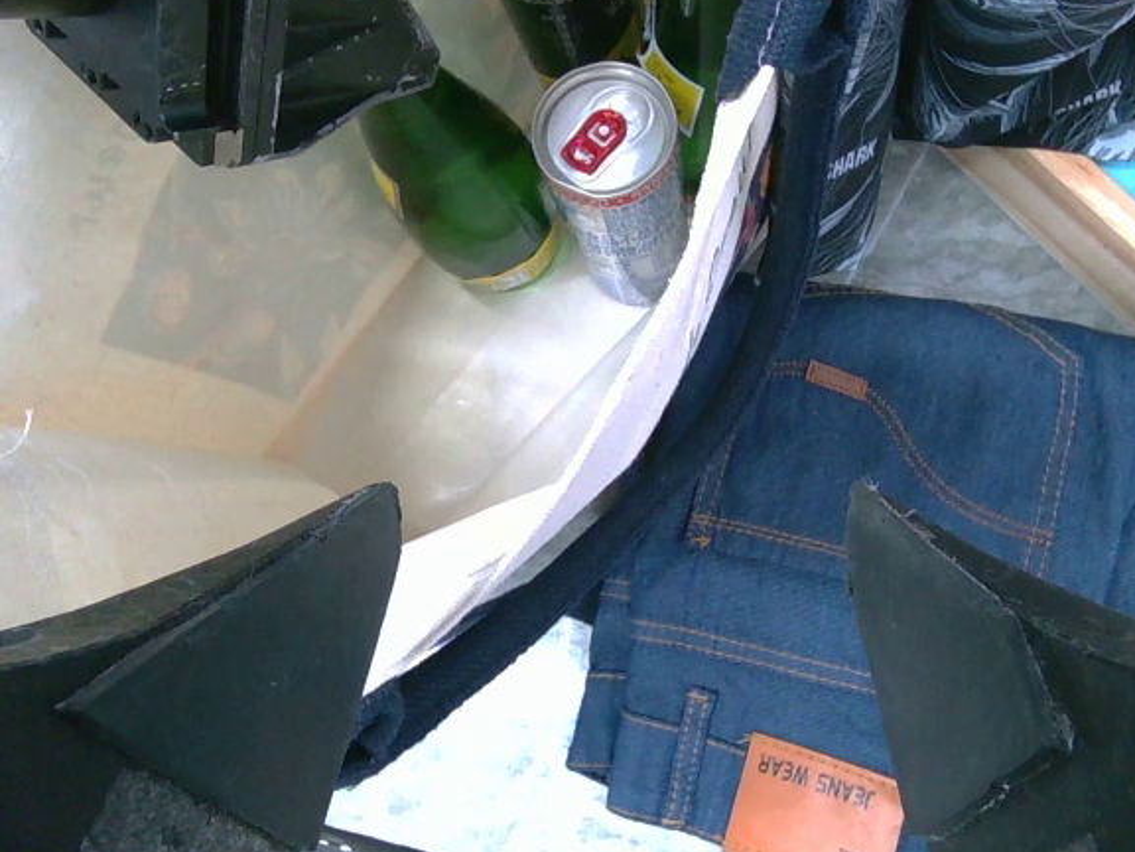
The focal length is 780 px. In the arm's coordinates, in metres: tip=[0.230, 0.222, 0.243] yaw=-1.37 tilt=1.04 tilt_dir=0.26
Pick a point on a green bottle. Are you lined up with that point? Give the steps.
Green bottle: at (454, 162)
Going straight down, the gripper lands at: (689, 525)
Offset right in the image ≈ -0.082 m
Offset up in the image ≈ 0.135 m
Image right, in the arm's axes = (cos(yaw), sin(yaw)) = (cos(-1.37), sin(-1.37)) = (0.199, -0.980)
Image up, in the arm's axes = (-sin(yaw), cos(yaw)) = (0.980, 0.199)
Move = offset right × image right + offset up × image up = -0.082 × (0.199, -0.980) + 0.135 × (0.980, 0.199) = (0.116, 0.107) m
New position = tip + move = (0.230, 0.222) + (0.116, 0.107) = (0.346, 0.329) m
Distance to move = √(0.116² + 0.107²) = 0.158 m
Lined up (within 0.02 m)? 0.158 ≥ 0.02, so no
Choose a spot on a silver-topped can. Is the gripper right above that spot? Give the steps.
Silver-topped can: at (605, 127)
Going straight down, the gripper lands at: (689, 525)
Offset right in the image ≈ -0.020 m
Offset up in the image ≈ 0.137 m
Image right, in the arm's axes = (cos(yaw), sin(yaw)) = (cos(-1.37), sin(-1.37)) = (0.199, -0.980)
Image up, in the arm's axes = (-sin(yaw), cos(yaw)) = (0.980, 0.199)
Move = offset right × image right + offset up × image up = -0.020 × (0.199, -0.980) + 0.137 × (0.980, 0.199) = (0.130, 0.047) m
New position = tip + move = (0.230, 0.222) + (0.130, 0.047) = (0.360, 0.269) m
Distance to move = √(0.130² + 0.047²) = 0.138 m
Lined up (within 0.02 m)? 0.138 ≥ 0.02, so no
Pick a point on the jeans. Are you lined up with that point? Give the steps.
Jeans: at (1045, 438)
Going straight down, the gripper lands at: (689, 525)
Offset right in the image ≈ 0.158 m
Offset up in the image ≈ 0.037 m
Image right, in the arm's axes = (cos(yaw), sin(yaw)) = (cos(-1.37), sin(-1.37)) = (0.199, -0.980)
Image up, in the arm's axes = (-sin(yaw), cos(yaw)) = (0.980, 0.199)
Move = offset right × image right + offset up × image up = 0.158 × (0.199, -0.980) + 0.037 × (0.980, 0.199) = (0.068, -0.147) m
New position = tip + move = (0.230, 0.222) + (0.068, -0.147) = (0.298, 0.075) m
Distance to move = √(0.068² + (-0.147)²) = 0.162 m
Lined up (within 0.02 m)? 0.162 ≥ 0.02, so no
